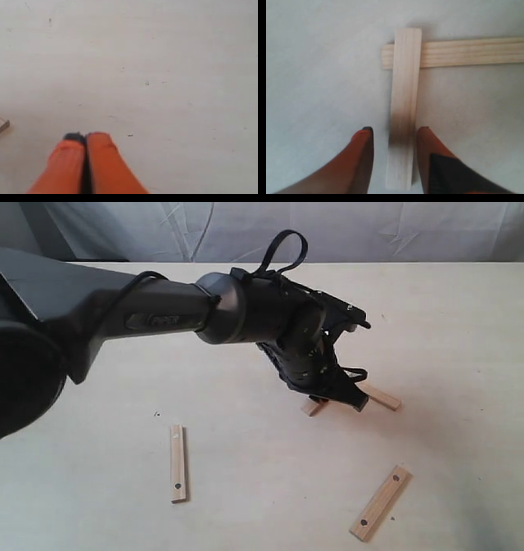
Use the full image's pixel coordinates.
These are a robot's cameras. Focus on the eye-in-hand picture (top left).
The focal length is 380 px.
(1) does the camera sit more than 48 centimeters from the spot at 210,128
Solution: No
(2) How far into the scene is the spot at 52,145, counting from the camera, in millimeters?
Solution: Approx. 347 millimeters
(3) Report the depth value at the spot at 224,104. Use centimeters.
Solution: Approx. 40.2 centimeters
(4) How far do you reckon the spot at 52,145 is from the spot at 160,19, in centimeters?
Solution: Approx. 26.8 centimeters
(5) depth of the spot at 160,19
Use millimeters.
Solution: Approx. 533 millimeters
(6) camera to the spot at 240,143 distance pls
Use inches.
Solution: Approx. 14.3 inches
